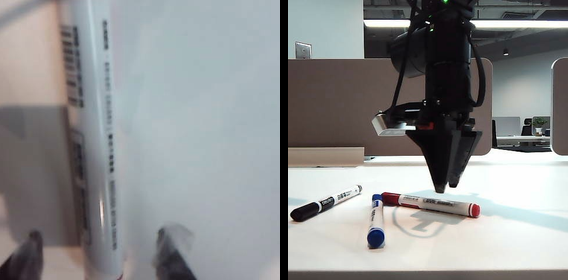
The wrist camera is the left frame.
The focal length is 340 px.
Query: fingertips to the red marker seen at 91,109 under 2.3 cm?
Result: Nope.
